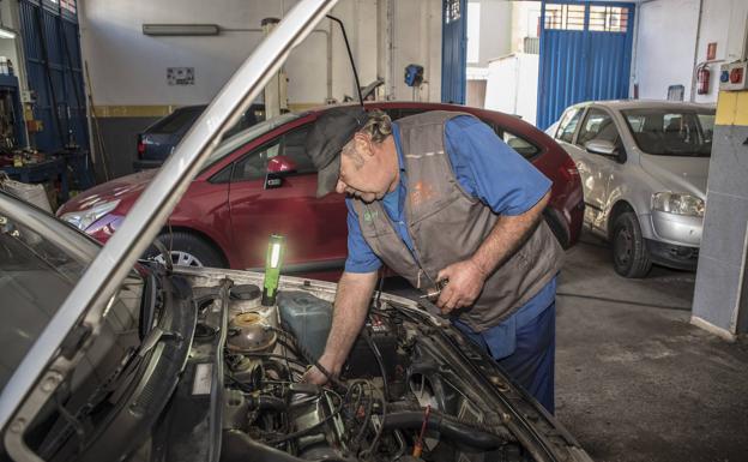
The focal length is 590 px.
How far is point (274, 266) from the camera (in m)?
2.26
